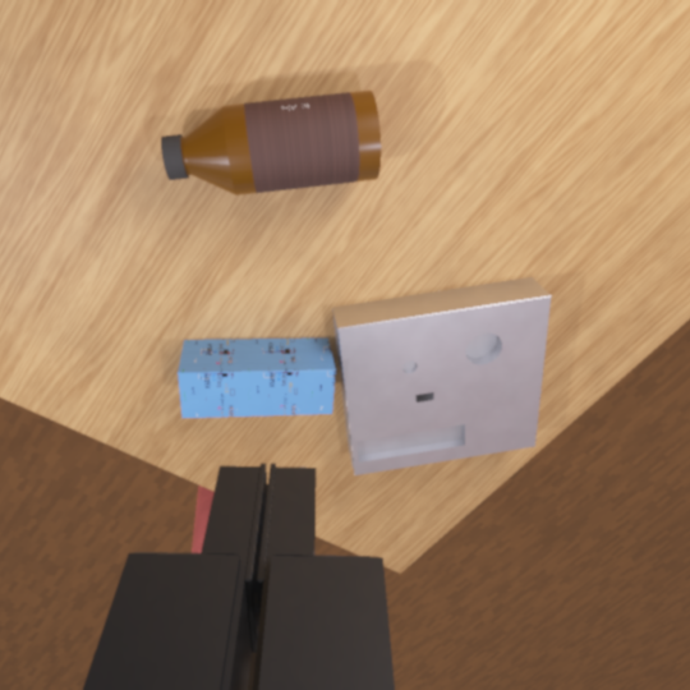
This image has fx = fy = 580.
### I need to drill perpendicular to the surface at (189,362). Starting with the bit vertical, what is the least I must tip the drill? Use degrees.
Approximately 90 deg.

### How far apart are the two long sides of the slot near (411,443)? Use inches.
Approximately 1 inch.

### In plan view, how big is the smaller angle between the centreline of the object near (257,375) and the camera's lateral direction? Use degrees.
Approximately 4 deg.

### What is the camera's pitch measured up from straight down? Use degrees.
Approximately 32 deg.

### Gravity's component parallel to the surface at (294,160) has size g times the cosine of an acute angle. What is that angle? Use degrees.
Approximately 83 deg.

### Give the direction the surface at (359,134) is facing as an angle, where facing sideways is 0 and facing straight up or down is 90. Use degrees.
Approximately 75 deg.

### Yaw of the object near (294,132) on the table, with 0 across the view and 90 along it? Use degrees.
Approximately 3 deg.

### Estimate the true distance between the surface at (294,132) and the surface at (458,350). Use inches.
Approximately 9 inches.

